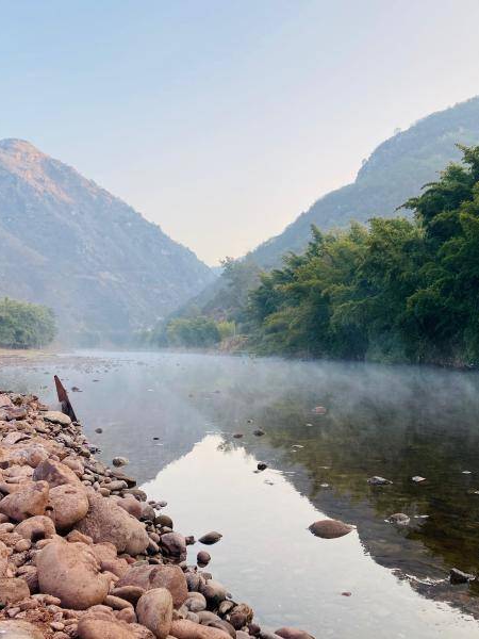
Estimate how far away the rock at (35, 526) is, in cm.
494.5
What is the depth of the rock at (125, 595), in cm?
418.8
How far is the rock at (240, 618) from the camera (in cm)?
458.6
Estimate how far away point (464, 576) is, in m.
5.410
